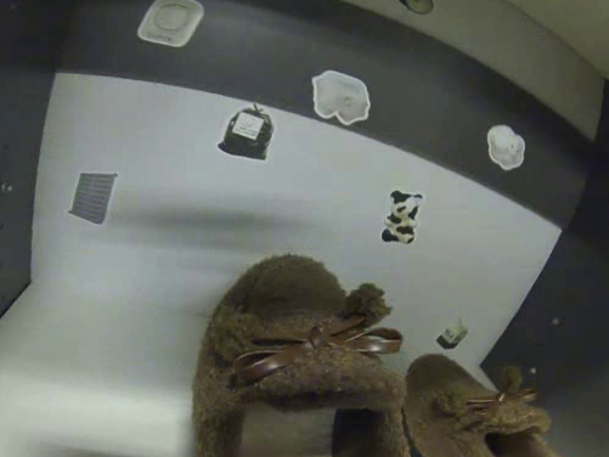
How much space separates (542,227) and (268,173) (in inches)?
11.54

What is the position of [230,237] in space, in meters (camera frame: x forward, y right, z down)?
(0.296, -0.057, 0.008)

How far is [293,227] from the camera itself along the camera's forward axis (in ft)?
1.00

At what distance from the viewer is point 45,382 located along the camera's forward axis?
177mm

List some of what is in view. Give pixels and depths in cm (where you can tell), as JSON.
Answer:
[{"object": "fuzzy brown shoe", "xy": [288, 372]}, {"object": "cabinet shelf", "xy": [68, 396], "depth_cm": 17.5}]

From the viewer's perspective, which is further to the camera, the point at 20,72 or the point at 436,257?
the point at 436,257

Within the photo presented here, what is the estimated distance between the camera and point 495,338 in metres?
0.40

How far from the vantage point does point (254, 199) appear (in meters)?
0.29

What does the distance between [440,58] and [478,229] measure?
173 millimetres

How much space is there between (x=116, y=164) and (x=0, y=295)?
0.455 ft

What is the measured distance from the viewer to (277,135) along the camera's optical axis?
27.8 cm

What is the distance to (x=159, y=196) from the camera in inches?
10.73

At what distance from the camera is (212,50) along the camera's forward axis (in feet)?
0.81

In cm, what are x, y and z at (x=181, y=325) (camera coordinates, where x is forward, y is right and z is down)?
(28.8, -9.7, 8.6)

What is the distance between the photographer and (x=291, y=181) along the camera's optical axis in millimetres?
292

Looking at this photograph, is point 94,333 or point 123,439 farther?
point 94,333

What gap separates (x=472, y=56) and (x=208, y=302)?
33.5 cm
